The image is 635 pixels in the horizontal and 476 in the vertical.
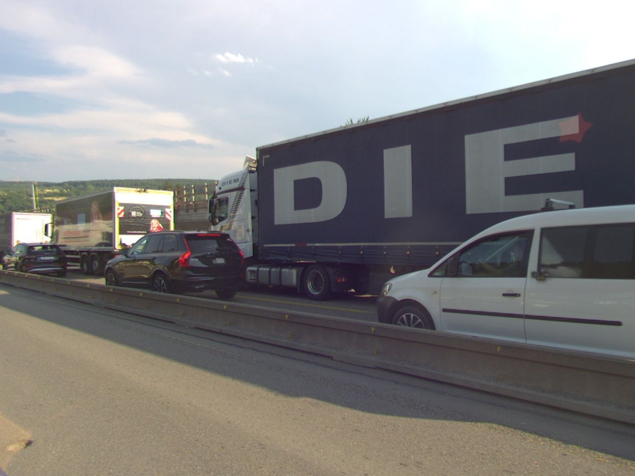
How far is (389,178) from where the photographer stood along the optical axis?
9678 mm

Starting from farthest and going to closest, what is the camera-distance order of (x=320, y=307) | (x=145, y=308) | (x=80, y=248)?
(x=80, y=248) → (x=320, y=307) → (x=145, y=308)

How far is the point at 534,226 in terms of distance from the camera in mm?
4855

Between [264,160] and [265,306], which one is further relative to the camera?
[264,160]

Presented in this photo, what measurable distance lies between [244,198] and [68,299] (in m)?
5.36

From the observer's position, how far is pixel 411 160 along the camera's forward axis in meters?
9.28

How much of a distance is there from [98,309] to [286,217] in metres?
4.88

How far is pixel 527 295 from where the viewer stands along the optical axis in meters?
4.74

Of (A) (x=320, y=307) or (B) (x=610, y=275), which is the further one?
(A) (x=320, y=307)

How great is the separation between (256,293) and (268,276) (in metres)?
1.29

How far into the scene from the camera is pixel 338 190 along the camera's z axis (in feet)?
35.1

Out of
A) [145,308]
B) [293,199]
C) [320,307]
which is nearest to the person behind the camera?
[145,308]

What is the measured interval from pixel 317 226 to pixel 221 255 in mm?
2373

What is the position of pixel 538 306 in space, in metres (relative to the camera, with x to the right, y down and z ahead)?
(2.31, 0.69, 4.62)

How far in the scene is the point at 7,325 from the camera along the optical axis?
8.97 metres

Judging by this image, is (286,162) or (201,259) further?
(286,162)

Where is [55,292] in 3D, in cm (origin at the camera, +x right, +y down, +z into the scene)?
(-751, 152, 1358)

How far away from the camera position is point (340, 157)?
10.6 metres

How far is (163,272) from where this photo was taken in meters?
10.9

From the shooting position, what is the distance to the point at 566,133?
719 cm

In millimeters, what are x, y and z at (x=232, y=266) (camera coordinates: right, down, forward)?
(-1930, 622, 10593)

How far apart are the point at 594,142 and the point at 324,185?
5.82 metres

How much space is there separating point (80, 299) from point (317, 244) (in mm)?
6170
